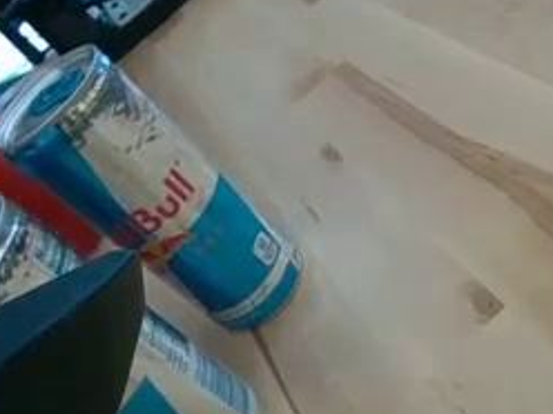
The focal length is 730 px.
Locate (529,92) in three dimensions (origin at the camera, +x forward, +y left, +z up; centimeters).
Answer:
(32.6, -11.8, 5.3)

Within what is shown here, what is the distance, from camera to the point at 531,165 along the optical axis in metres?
0.296

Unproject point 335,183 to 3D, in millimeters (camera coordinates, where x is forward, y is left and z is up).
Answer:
(374, -31, 12)

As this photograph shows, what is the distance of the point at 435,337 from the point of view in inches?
10.73

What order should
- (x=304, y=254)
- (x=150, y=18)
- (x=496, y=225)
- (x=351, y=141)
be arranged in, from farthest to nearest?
(x=150, y=18) > (x=351, y=141) > (x=304, y=254) > (x=496, y=225)

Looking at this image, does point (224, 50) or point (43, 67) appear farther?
point (224, 50)

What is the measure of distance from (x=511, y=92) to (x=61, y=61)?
19.9 centimetres

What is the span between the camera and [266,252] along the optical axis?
0.326 m

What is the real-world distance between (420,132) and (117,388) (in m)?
0.278

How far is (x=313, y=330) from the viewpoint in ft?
1.035

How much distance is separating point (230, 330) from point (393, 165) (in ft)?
0.361

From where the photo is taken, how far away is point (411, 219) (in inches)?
12.65

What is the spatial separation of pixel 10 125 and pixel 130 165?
45mm

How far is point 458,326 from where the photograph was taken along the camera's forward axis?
26.9 centimetres

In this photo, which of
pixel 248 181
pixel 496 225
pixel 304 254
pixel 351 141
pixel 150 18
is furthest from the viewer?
pixel 150 18

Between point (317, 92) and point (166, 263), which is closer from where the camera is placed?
point (166, 263)

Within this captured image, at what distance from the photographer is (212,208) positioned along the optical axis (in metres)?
0.304

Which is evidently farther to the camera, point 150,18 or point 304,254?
point 150,18

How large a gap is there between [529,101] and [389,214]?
0.273 feet

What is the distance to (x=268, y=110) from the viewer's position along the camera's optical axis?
47.0 centimetres

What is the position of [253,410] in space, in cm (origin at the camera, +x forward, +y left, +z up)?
(29.6, 0.8, -8.0)

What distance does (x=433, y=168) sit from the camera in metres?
0.334

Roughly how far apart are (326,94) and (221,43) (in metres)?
0.185
